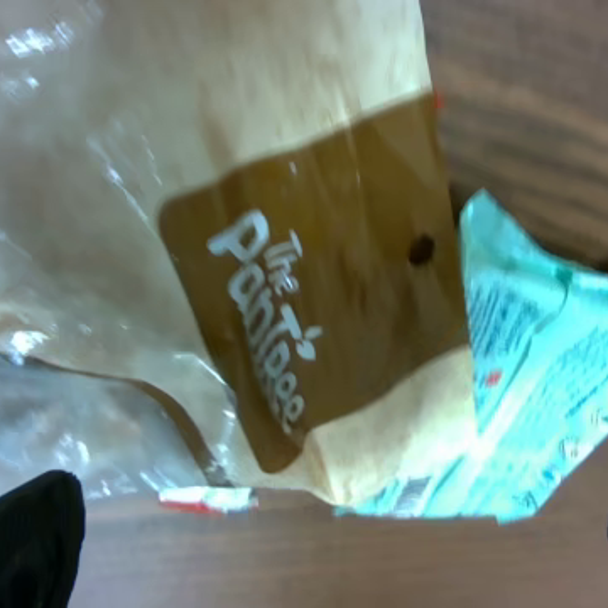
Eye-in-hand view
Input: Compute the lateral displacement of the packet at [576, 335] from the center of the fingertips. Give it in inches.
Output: right 2.4
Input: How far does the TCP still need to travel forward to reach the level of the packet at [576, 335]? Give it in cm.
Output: 5.8
